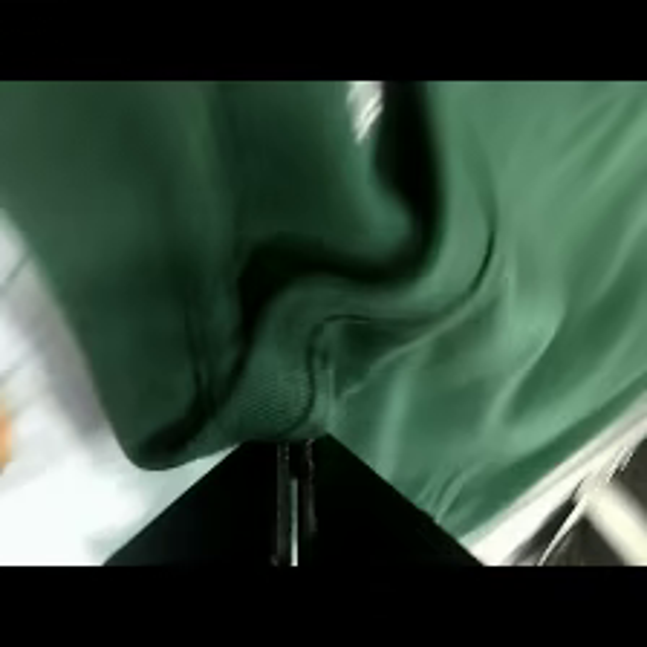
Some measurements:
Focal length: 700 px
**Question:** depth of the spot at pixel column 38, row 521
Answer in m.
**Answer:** About 0.135m from the camera.

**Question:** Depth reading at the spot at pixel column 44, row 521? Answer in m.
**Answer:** Somewhere near 0.136m.

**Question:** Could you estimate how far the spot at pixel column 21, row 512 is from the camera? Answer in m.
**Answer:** That's 0.131m.

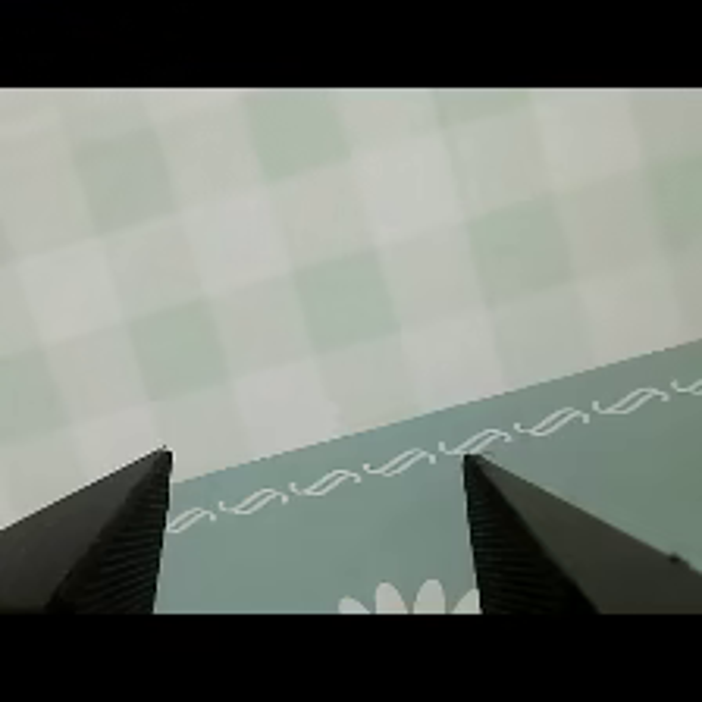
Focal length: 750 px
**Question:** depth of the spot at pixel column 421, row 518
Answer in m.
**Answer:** About 0.340m from the camera.

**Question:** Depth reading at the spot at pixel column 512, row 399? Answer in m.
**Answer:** Somewhere near 0.331m.

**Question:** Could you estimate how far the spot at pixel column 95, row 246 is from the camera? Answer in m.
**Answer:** That's 0.334m.

